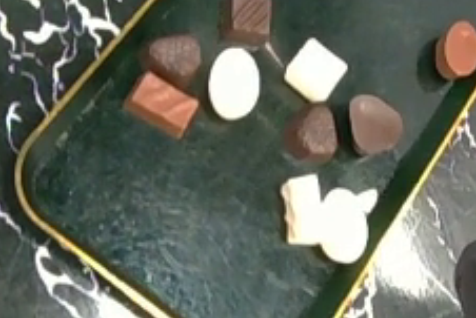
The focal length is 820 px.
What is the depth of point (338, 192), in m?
0.45
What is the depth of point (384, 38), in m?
0.50
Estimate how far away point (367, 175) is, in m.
0.48
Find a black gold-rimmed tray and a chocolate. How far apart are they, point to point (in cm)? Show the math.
Black gold-rimmed tray: at (180, 220), depth ≈ 43.7 cm
Chocolate: at (161, 104), depth ≈ 43.4 cm
Gap across the image ≈ 6.2 cm
Depth gap = 43.7 - 43.4 = 0.3 cm
Total distance = √(gap across the image² + depth gap²) = √(6.2² + 0.3²) = 6.2 cm
